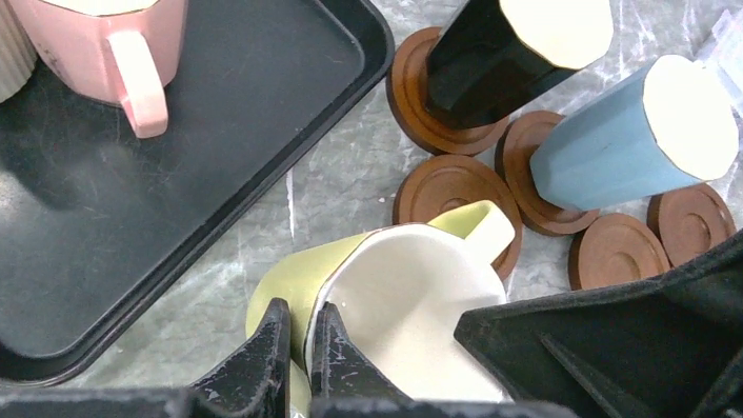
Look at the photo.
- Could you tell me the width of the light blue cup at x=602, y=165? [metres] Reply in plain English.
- The real width of the light blue cup at x=602, y=165 is roughly 0.075m.
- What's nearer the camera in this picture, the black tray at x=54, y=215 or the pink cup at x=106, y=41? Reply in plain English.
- Depth-wise, of the black tray at x=54, y=215 and the pink cup at x=106, y=41, the nearer is the pink cup.
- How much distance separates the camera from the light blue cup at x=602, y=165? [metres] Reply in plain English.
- The z-distance from the camera to the light blue cup at x=602, y=165 is 0.305m.
